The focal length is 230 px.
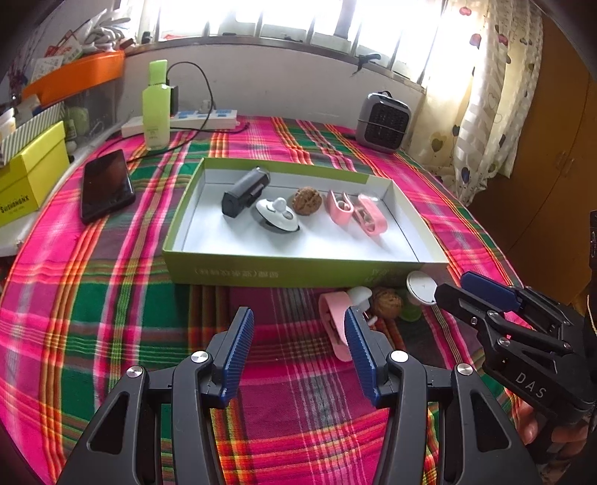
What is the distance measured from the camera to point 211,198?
9.10 inches

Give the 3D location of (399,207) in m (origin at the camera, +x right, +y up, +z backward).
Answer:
(0.126, 0.057, -0.264)

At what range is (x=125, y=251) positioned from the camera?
165 mm

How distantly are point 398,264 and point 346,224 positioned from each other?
9.0cm

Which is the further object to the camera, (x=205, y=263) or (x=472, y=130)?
(x=472, y=130)

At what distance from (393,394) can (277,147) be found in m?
0.374

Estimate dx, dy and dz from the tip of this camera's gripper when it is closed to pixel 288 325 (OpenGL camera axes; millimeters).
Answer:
(-6, -16, -26)

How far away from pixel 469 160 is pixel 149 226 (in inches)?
29.73

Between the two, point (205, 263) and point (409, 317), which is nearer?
point (205, 263)

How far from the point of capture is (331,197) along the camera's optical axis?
0.818ft

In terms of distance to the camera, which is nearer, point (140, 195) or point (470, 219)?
point (140, 195)

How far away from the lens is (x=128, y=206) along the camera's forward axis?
20.2 cm

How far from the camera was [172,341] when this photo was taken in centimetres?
12.9

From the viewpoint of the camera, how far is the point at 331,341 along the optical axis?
0.146 m

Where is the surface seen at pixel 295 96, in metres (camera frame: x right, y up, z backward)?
(-0.007, 0.442, -0.541)

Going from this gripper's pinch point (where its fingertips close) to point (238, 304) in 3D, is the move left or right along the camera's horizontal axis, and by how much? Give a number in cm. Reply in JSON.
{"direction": "left", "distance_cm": 4.3}

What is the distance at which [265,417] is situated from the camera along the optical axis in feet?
0.362

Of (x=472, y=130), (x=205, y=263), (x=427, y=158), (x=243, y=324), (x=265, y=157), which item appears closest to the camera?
(x=243, y=324)

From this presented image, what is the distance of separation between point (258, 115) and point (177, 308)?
0.594m

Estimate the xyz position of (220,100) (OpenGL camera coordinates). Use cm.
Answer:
(-21.0, 41.4, -49.7)

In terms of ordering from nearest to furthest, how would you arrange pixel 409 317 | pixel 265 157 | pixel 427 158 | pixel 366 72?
pixel 409 317 → pixel 265 157 → pixel 366 72 → pixel 427 158

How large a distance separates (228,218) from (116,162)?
218 millimetres

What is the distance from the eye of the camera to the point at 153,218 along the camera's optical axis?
0.648 feet

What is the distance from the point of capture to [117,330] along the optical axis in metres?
0.120

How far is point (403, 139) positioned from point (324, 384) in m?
0.520

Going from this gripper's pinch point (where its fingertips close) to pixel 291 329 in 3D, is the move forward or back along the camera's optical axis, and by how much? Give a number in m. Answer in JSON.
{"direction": "forward", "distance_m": 0.024}

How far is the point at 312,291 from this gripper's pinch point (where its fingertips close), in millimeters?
51
